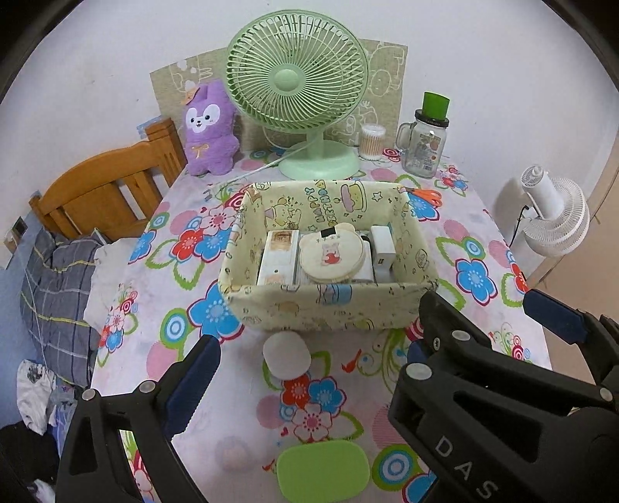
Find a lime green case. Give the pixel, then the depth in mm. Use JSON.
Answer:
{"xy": [323, 474], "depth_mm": 171}

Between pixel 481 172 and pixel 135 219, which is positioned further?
pixel 135 219

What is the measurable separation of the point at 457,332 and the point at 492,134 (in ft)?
2.41

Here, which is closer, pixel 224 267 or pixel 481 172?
pixel 224 267

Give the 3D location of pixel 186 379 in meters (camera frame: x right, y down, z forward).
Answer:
(-0.048, 0.042, 0.075)

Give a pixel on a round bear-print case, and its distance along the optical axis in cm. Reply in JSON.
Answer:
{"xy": [332, 257], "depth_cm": 25.6}

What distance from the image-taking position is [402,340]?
0.26 m

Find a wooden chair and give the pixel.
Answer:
(100, 185)

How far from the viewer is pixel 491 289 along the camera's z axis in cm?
28.9

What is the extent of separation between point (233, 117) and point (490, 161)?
0.73 m

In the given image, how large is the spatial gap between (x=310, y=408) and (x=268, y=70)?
16.47 inches

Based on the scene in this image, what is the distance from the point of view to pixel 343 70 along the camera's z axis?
0.23m

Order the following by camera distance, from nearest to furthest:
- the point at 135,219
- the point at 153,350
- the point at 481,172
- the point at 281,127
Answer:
the point at 153,350, the point at 281,127, the point at 481,172, the point at 135,219

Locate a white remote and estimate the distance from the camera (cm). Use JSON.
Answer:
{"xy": [278, 259], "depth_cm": 29.8}

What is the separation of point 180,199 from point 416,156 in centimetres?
50.4

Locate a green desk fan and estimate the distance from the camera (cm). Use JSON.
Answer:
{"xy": [298, 81], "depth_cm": 24.4}

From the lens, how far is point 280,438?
0.20m

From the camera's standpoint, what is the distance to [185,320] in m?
0.28

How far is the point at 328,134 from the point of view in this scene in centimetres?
52.2

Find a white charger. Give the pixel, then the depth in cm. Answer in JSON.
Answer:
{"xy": [382, 247], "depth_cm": 28.3}

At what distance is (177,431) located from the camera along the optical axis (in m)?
0.06

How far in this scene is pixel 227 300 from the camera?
196 millimetres

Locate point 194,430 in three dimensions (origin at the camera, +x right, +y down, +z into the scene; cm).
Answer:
(-13.4, 18.1, 20.0)
